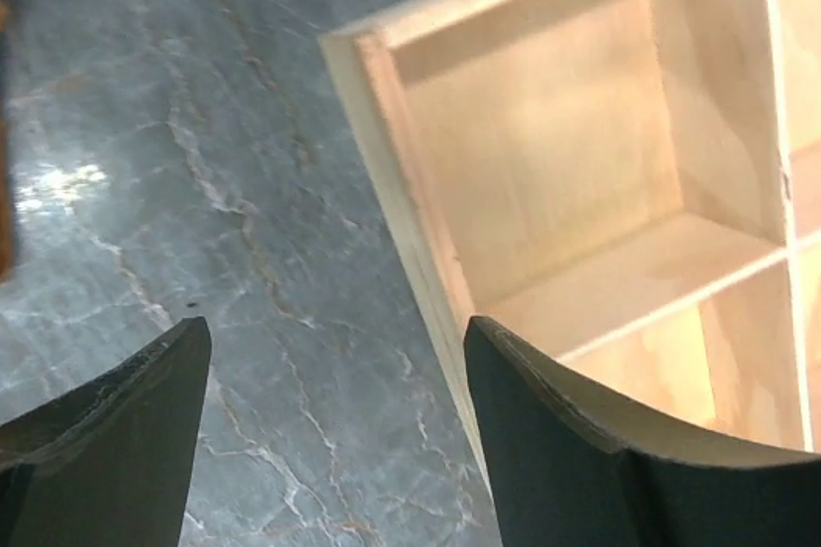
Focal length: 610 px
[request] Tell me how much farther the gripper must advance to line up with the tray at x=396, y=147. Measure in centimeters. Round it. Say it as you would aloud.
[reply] Four centimetres.
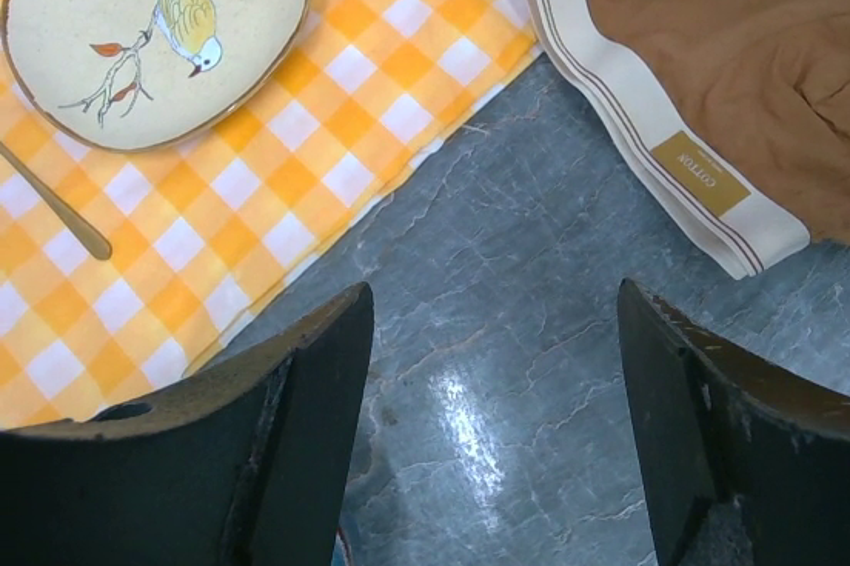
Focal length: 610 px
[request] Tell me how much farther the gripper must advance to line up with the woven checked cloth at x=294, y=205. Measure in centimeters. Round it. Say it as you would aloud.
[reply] Sixteen centimetres.
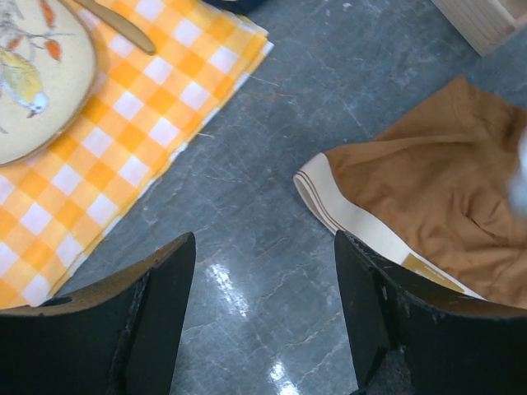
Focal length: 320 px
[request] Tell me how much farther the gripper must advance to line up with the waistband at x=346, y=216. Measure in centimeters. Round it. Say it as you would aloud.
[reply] Eleven centimetres.
